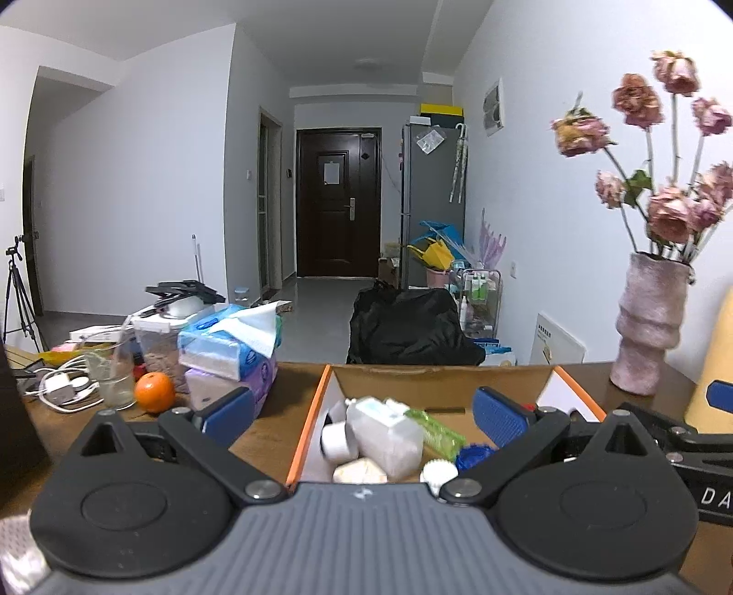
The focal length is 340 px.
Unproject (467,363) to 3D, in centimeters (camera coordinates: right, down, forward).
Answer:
(41.1, 23.2, 132.0)

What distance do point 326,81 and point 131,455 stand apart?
473.2cm

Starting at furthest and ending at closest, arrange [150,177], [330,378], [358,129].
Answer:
[358,129] → [150,177] → [330,378]

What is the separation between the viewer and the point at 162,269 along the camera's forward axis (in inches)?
101.75

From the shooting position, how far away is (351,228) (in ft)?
15.257

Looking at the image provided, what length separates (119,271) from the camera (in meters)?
2.585

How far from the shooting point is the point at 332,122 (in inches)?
165.21

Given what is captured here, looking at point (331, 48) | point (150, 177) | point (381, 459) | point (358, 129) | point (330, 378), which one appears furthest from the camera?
point (358, 129)

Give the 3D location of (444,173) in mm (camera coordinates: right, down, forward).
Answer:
(694, -1157, 2795)

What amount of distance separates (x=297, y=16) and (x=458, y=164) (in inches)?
77.07

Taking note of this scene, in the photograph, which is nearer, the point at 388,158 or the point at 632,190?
the point at 632,190

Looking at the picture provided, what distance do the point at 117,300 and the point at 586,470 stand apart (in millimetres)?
3560

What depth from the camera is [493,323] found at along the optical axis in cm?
204.2

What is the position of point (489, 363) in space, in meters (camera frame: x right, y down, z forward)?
(0.642, 0.299, 1.669)

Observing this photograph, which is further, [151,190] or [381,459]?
[151,190]

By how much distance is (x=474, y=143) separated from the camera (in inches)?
96.56

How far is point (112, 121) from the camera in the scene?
86.86 inches

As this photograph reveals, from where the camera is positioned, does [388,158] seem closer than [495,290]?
No

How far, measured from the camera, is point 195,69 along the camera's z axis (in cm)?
211.9

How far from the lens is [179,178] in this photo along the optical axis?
2384mm

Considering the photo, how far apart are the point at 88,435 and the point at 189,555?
2.23 inches

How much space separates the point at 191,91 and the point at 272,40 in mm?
992

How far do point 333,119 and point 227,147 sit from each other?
7.474 ft
